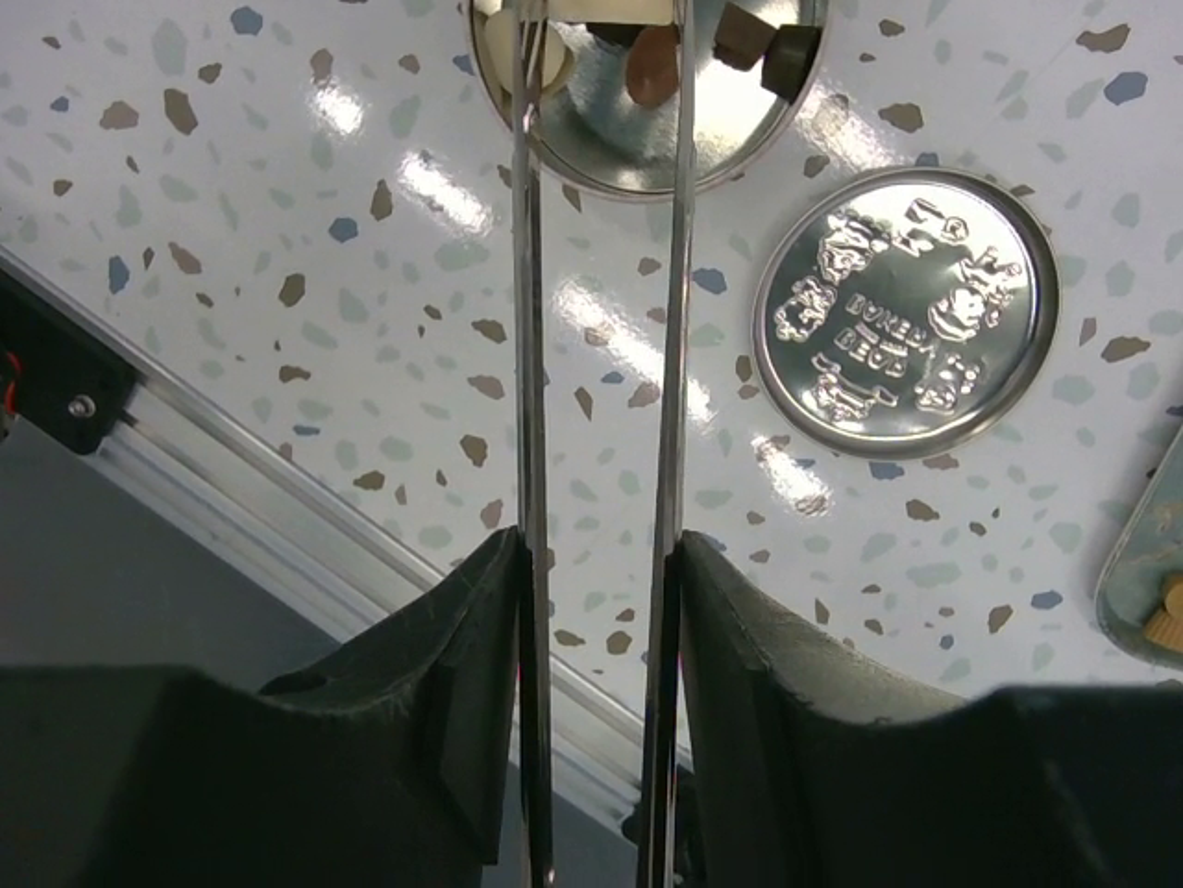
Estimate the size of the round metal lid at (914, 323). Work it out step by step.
Physical size ≈ 13.7 cm
Opposite edges: (825, 204), (989, 423)
Size in the image = √((989 - 825)² + (423 - 204)²) = 274 px
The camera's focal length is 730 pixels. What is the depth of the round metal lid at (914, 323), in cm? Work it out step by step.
Depth = focal length × physical size / size in the image = 730 × 13.7 / 274 = 36.5 cm
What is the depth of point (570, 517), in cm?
41.6
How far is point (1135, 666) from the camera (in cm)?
40.3
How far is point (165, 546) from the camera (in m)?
0.463
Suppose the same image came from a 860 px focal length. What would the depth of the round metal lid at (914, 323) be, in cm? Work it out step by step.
Depth = focal length × physical size / size in the image = 860 × 13.7 / 274 = 43.0 cm
